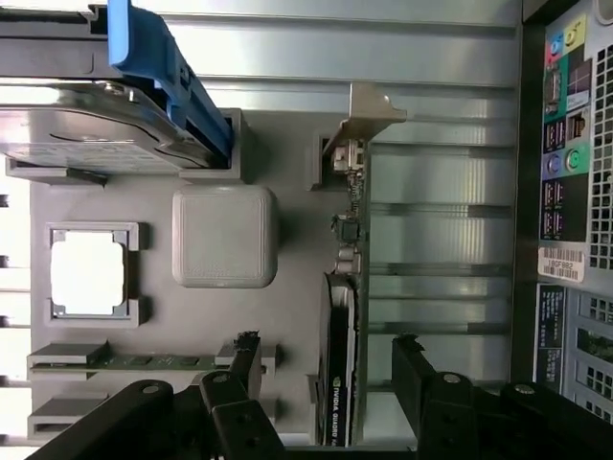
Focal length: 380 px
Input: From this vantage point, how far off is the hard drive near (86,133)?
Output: 12.9 cm
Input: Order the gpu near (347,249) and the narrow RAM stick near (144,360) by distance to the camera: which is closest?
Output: the gpu
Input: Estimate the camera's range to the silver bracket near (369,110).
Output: 12.3 cm
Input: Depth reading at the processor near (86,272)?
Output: 22.5 cm
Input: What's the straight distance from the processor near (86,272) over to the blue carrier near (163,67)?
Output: 17.3 cm
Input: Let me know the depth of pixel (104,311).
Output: 22.7 cm
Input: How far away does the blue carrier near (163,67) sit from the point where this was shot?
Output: 9.6 cm
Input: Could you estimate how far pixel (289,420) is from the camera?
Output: 24.6 cm
